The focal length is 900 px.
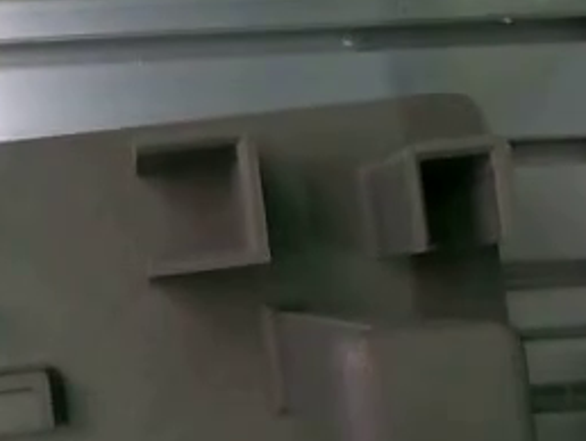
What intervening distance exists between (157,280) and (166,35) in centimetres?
7.8

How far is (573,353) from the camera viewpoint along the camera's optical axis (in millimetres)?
303

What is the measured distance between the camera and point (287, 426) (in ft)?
0.911

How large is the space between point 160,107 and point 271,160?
0.127ft

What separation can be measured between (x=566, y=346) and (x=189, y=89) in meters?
0.146

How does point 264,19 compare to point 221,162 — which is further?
point 264,19

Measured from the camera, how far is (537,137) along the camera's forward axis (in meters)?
0.305

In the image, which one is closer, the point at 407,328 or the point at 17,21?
the point at 407,328

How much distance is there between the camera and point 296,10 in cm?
29.4

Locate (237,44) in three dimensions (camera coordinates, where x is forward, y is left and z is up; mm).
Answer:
(290, 18, 56)

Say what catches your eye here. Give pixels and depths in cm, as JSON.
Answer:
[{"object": "holder plate", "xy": [180, 353], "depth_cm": 27.3}]

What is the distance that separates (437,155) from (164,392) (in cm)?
10.6

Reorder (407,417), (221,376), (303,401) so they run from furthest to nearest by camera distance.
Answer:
(221,376), (303,401), (407,417)

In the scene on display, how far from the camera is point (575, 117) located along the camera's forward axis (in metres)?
0.308

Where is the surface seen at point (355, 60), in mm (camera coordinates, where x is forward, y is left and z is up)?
(296, -19, 51)

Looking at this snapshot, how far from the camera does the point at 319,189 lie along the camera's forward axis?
284 mm

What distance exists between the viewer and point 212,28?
289 millimetres

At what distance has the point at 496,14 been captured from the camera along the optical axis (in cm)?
30.6
